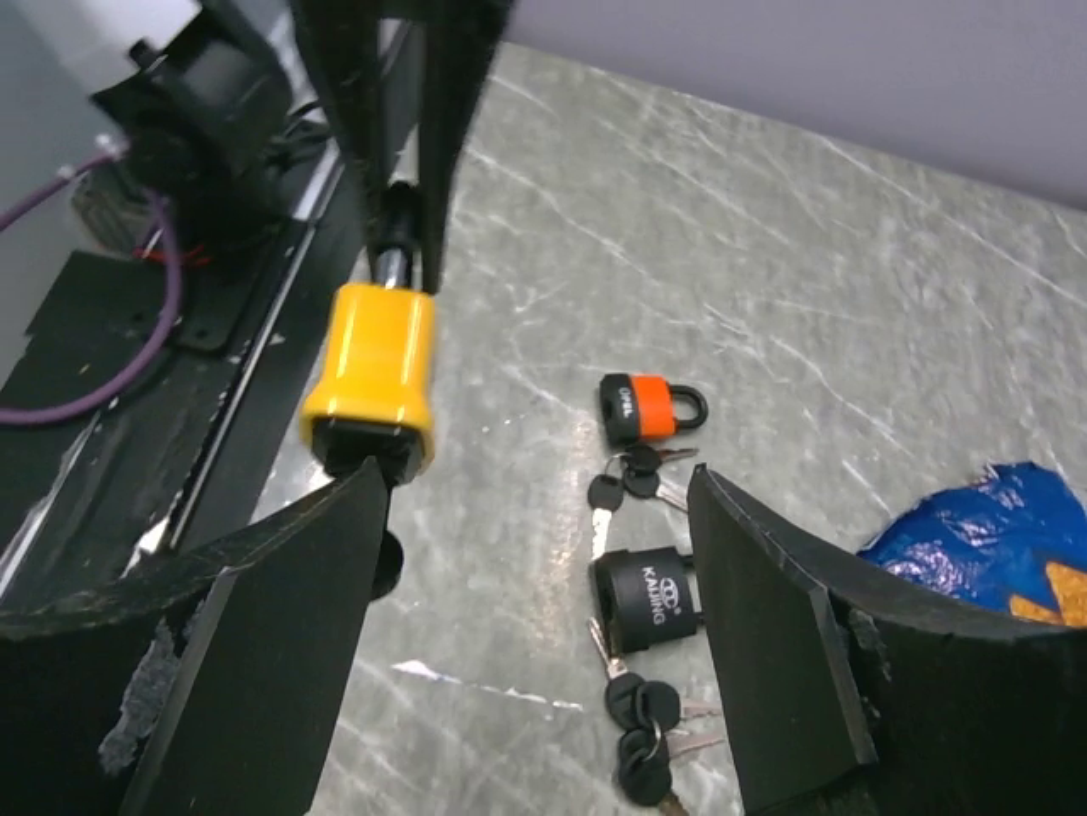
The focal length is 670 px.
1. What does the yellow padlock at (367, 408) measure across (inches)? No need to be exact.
Something like 1 inch.
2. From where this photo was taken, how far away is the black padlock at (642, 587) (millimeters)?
Close to 381 millimeters.
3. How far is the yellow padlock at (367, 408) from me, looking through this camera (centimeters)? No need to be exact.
Approximately 14 centimeters.
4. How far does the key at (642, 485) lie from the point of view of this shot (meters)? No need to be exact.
Approximately 0.43 meters.
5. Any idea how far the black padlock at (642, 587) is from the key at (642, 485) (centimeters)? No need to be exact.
~7 centimeters
